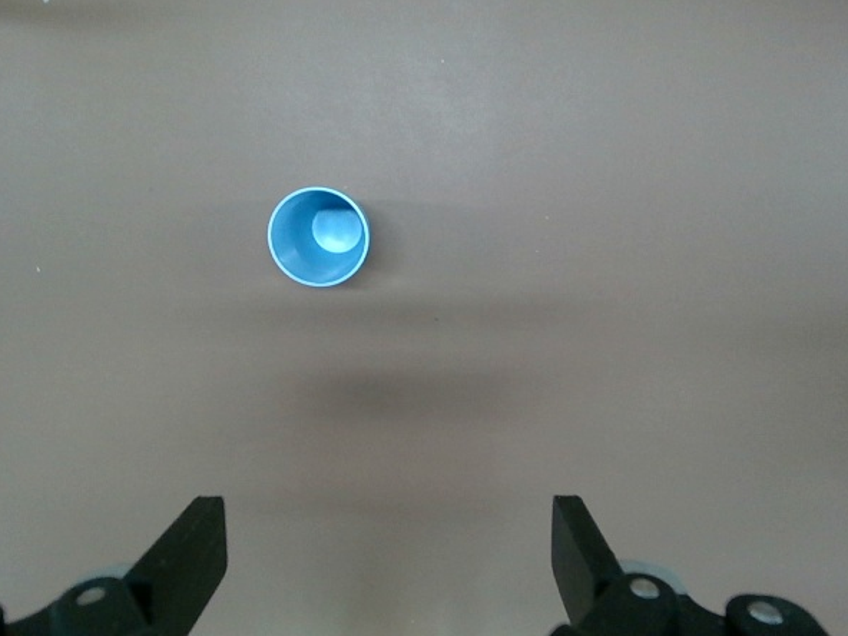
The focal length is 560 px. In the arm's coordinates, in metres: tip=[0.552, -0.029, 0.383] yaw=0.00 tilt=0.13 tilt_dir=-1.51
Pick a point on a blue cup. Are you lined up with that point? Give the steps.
Blue cup: at (317, 227)
Where the gripper would land: (411, 273)
Error right in the image ≈ -0.088 m
Error up in the image ≈ 0.048 m
Image right, in the arm's axes = (cos(yaw), sin(yaw)) = (cos(0.00), sin(0.00)) = (1.000, 0.000)
Image up, in the arm's axes = (-sin(yaw), cos(yaw)) = (0.000, 1.000)
Move = error right × image right + error up × image up = -0.088 × (1.000, 0.000) + 0.048 × (0.000, 1.000) = (-0.088, 0.048) m
Target = tip + move = (0.552, -0.029) + (-0.088, 0.048) = (0.464, 0.019) m
Distance to move = √((-0.088)² + 0.048²) = 0.100 m
Lined up (within 0.02 m)? 0.100 ≥ 0.02, so no
